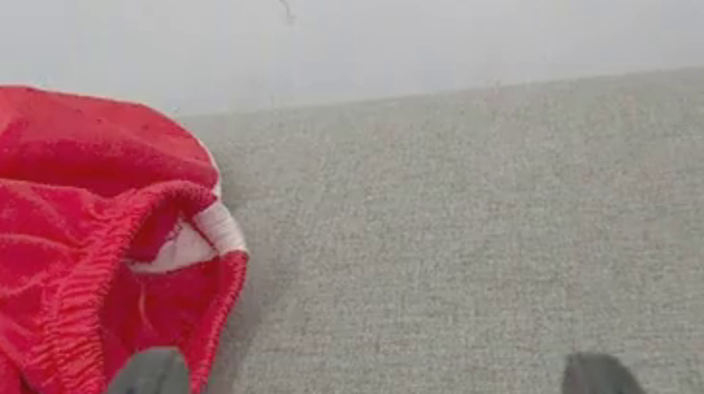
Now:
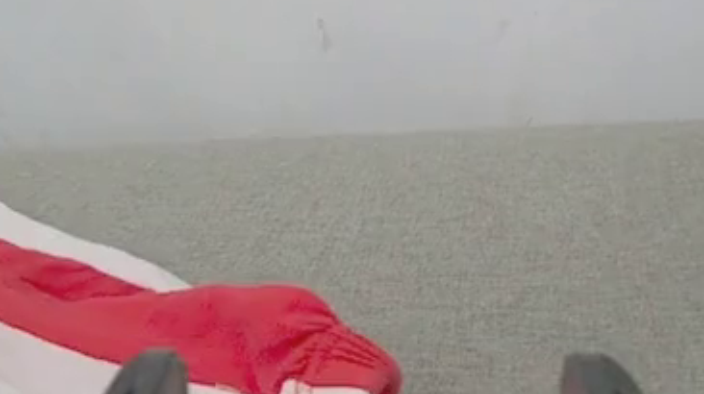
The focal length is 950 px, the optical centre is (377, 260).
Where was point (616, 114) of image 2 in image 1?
[580, 74]
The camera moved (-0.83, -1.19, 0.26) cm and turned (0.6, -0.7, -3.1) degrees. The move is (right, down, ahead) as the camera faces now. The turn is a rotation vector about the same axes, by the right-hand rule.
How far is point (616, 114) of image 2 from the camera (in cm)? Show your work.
In image 1: (580, 74)
Lens distortion: small
Without the rotation = (580, 74) rotated by (-0.6, 0.7, 3.1) degrees = (601, 95)
Parallax in y = 95 - 114 = -19 px
Pixels from centre = 95 - 260 = -165 px
Depth = (focal length * move down - pixels from centre * move ahead) / parallax = (950 * (-1.19) - (-165) * 0.26) / (-19) = (-1130.5 - (-42.9)) / (-19) = -1087.6 / (-19) = 57.2 cm
